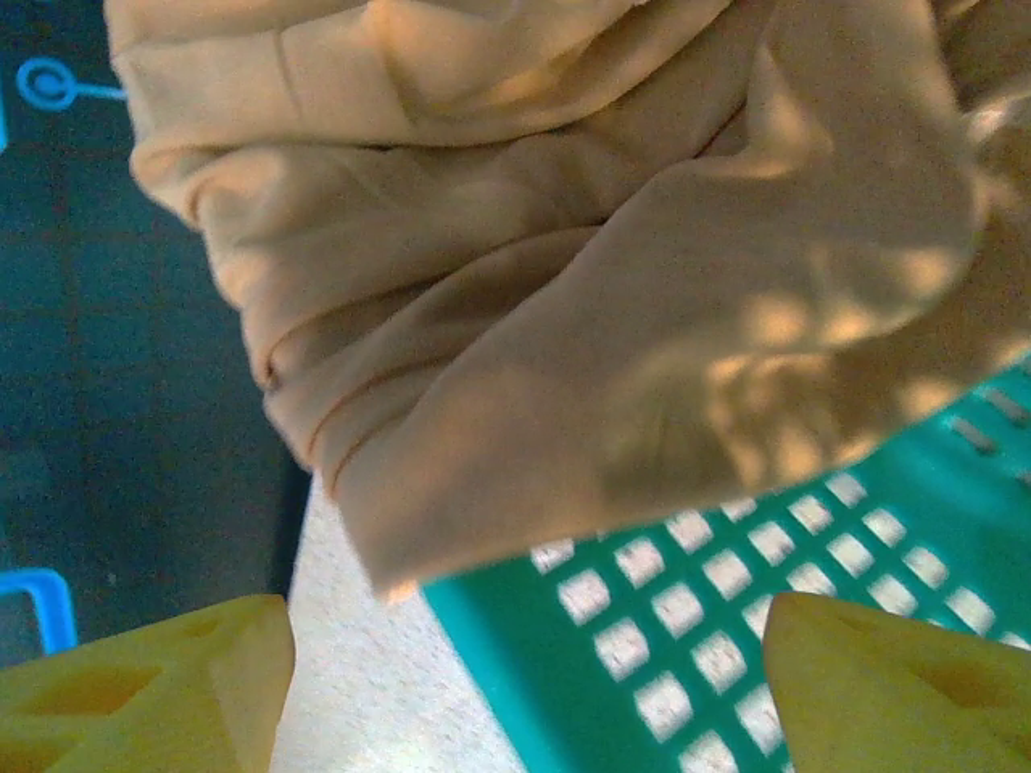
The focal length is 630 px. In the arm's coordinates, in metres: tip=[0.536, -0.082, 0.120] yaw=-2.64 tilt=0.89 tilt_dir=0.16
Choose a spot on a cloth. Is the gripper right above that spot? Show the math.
Cloth: pixel (574, 266)
Where the gripper would land: (657, 563)
Gap right in the picture ≈ -0.023 m
Gap up in the picture ≈ 0.052 m
Picture right, in the arm's axes = (cos(yaw), sin(yaw)) = (cos(-2.64), sin(-2.64)) = (-0.877, -0.481)
Picture up, in the arm's axes = (-sin(yaw), cos(yaw)) = (0.481, -0.877)
Move = gap right × picture right + gap up × picture up = -0.023 × (-0.877, -0.481) + 0.052 × (0.481, -0.877) = (0.045, -0.035) m
Goal = tip + move = (0.536, -0.082) + (0.045, -0.035) = (0.581, -0.117) m
Distance to move = √(0.045² + (-0.035)²) = 0.057 m
Lined up (within 0.02 m)? 0.057 ≥ 0.02, so no
